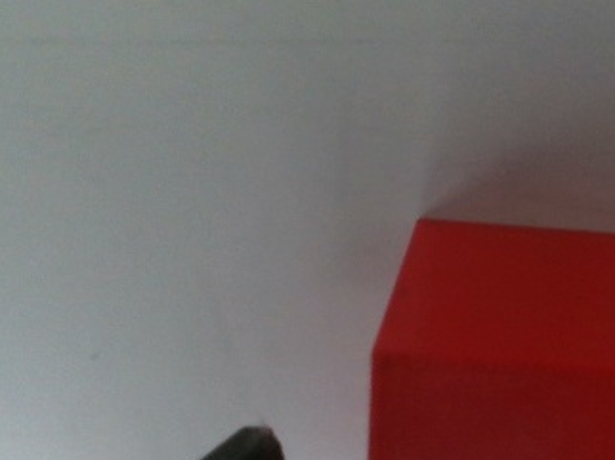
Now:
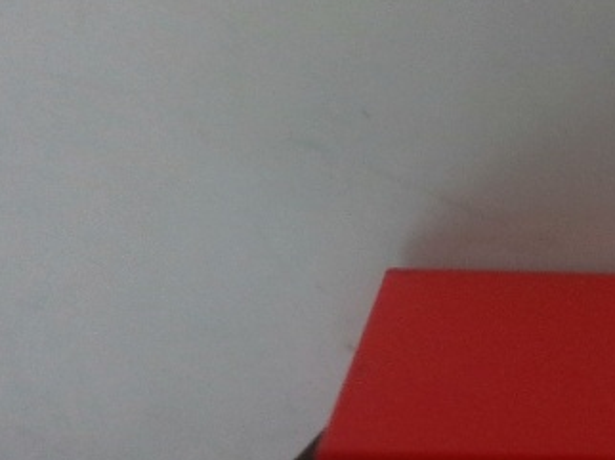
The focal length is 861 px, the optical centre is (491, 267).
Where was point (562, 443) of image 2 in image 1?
moved
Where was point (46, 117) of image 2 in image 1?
out of view
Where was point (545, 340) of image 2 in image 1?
moved
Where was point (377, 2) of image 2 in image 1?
out of view
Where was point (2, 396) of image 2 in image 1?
out of view
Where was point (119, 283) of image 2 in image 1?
out of view
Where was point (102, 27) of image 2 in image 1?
out of view
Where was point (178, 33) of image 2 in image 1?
out of view
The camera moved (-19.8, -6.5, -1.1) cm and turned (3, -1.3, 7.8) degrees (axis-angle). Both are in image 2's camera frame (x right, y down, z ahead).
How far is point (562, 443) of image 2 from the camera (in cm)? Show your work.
In image 1: it moved, so can't triangulate
Estimated depth ≈ 8.5 cm
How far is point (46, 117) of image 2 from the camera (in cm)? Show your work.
In image 1: out of view, so can't triangulate
Estimated depth ≈ 12.5 cm
